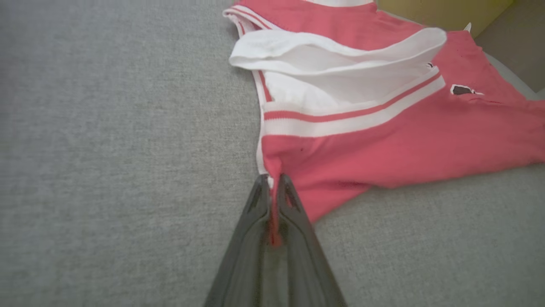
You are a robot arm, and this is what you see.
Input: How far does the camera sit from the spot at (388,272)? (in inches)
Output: 4.3 inches
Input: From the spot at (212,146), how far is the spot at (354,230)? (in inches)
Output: 3.5 inches
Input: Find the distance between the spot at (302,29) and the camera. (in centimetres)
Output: 18.3 centimetres
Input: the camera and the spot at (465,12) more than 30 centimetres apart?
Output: yep
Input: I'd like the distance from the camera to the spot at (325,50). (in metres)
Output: 0.133 metres
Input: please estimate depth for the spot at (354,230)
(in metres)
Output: 0.112 metres
